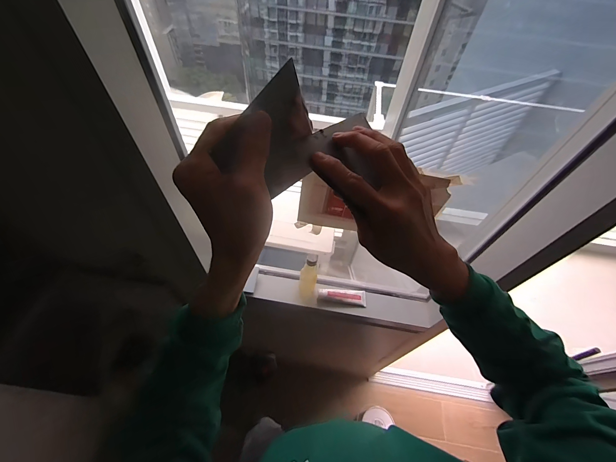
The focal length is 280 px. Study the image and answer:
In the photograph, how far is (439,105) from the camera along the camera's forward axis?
6.271 ft

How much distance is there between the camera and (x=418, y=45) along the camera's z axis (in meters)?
0.989

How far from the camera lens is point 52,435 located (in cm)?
102.4

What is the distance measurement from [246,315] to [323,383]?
638 millimetres

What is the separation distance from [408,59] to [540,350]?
3.670 feet

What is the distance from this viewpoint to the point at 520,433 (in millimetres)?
275

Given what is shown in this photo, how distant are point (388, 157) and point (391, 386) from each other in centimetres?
194.5

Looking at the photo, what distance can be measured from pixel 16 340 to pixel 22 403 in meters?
0.207

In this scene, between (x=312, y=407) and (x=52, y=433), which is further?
(x=312, y=407)

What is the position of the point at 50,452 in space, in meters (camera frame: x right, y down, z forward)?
(-0.945, 0.810, 1.013)

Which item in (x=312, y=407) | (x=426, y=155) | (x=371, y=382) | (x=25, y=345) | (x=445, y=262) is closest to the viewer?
(x=445, y=262)

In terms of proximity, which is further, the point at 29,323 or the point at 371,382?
the point at 371,382

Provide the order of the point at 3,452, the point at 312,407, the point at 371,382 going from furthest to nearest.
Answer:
the point at 371,382
the point at 312,407
the point at 3,452

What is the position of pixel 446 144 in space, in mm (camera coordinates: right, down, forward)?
(1035, -647, 2062)

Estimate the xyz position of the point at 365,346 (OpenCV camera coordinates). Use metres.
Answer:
(0.356, 0.717, 1.710)

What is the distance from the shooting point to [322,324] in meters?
1.754

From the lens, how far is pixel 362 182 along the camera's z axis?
0.248 m

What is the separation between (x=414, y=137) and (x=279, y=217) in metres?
1.683

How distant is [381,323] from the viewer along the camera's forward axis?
0.934 meters

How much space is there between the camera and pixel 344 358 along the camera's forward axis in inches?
67.99

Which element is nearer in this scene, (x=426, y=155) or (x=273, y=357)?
(x=273, y=357)

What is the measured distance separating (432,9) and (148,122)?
0.943m

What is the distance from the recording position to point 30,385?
0.980 m
